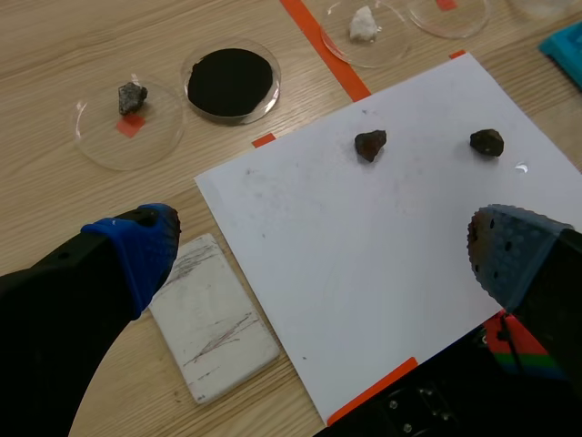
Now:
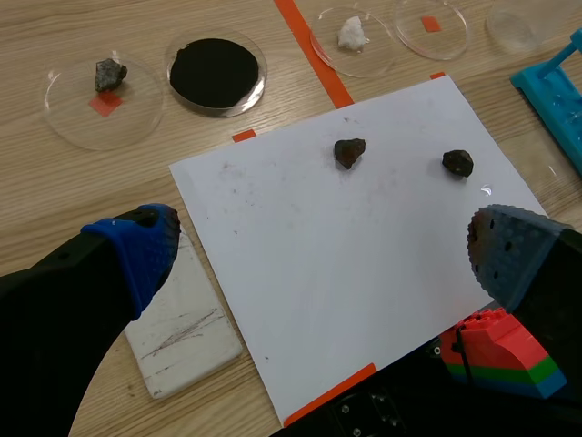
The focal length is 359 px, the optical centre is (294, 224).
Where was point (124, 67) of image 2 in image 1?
[144, 89]
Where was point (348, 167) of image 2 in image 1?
[371, 160]
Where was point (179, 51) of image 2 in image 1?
[194, 66]
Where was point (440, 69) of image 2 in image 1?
[460, 47]
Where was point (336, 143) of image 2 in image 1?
[356, 137]
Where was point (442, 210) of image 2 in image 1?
[474, 194]
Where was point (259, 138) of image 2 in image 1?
[279, 141]
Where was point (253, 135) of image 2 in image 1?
[272, 138]
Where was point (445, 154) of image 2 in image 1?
[472, 135]
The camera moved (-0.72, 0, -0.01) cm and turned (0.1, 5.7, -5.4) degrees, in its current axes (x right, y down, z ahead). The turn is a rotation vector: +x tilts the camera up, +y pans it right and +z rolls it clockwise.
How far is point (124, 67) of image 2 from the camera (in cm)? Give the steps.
Same point in image 1: (144, 89)
Lens distortion: small
Corrected for the turn = (144, 89) rotated by (-0.1, -5.7, 5.4) degrees = (115, 68)
Disparity in x = 115 - 124 = -9 px, too small to triangulate
Depth by eye ≈ 28.9 cm
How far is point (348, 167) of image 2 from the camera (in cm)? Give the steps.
Same point in image 1: (371, 160)
Lens distortion: small
Corrected for the turn = (371, 160) rotated by (-0.1, -5.7, 5.4) degrees = (340, 167)
Disparity in x = 340 - 348 = -8 px, too small to triangulate
Depth by eye ≈ 31.2 cm
